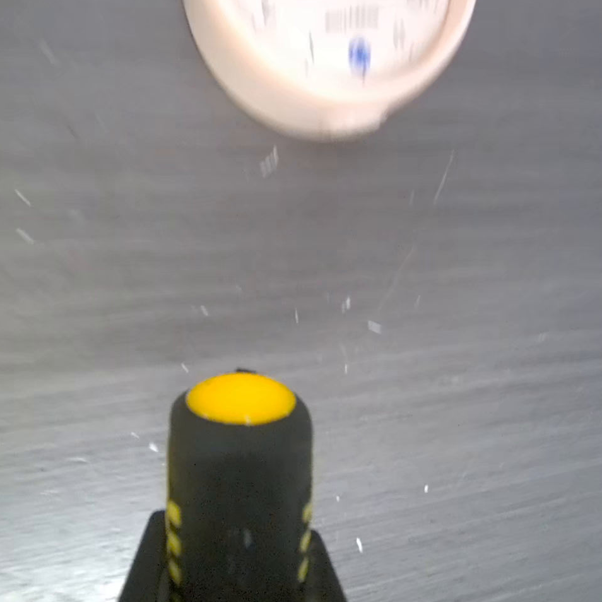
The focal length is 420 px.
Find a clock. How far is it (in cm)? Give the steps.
Location: (329, 14)
Endpoints: (192, 33), (464, 33)
Span in pixels = 464 - 192 = 272 px
Physical span ≈ 10.7 cm
Distance from the camera = focal length × physical span / span in pixels = 420 × 10.7 / 272 = 16.5 cm
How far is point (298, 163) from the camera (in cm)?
18.7
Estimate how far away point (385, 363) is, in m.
0.20
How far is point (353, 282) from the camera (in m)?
0.19
